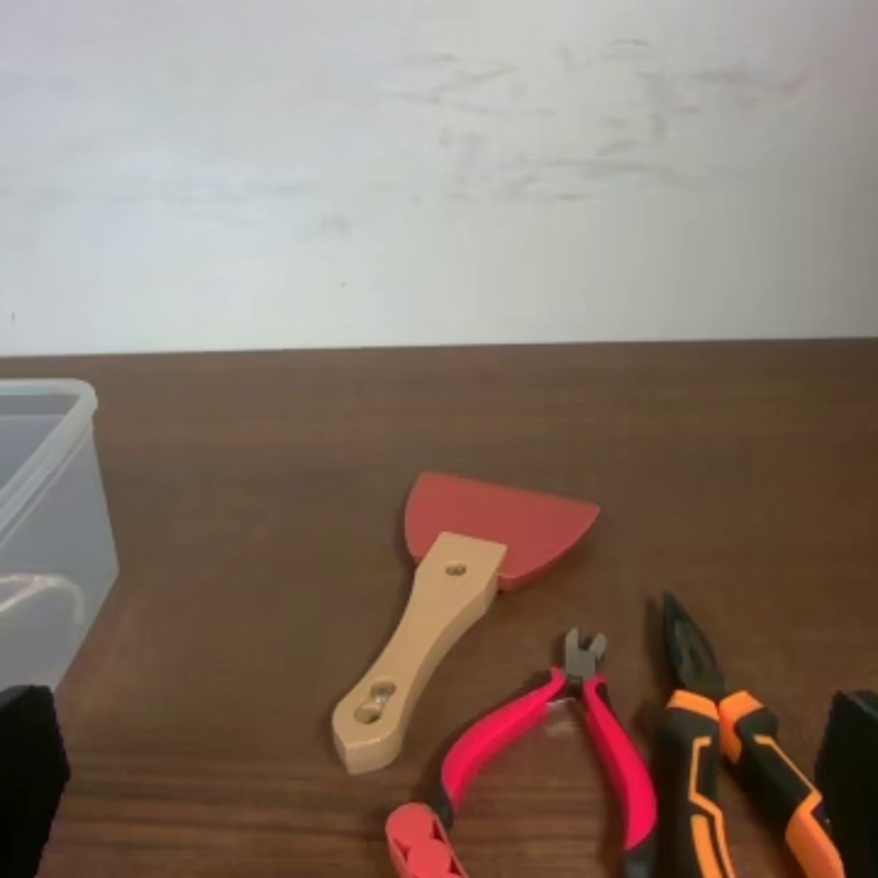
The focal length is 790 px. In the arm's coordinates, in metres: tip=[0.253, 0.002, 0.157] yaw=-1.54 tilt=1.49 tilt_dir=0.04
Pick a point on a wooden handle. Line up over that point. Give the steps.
Wooden handle: at (457, 571)
Where the gripper would land: below the picture
Gap right in the picture ≈ 0.004 m
Gap up in the picture ≈ 0.224 m
Picture right, in the arm's axes = (cos(yaw), sin(yaw)) = (cos(-1.54), sin(-1.54)) = (0.031, -1.000)
Picture up, in the arm's axes = (-sin(yaw), cos(yaw)) = (1.000, 0.031)
Move = gap right × picture right + gap up × picture up = 0.004 × (0.031, -1.000) + 0.224 × (1.000, 0.031) = (0.224, 0.003) m
Goal = tip + move = (0.253, 0.002) + (0.224, 0.003) = (0.477, 0.005) m
Distance to move = √(0.224² + 0.003²) = 0.224 m
Already lined up (within 0.02 m)? 0.224 ≥ 0.02, so no
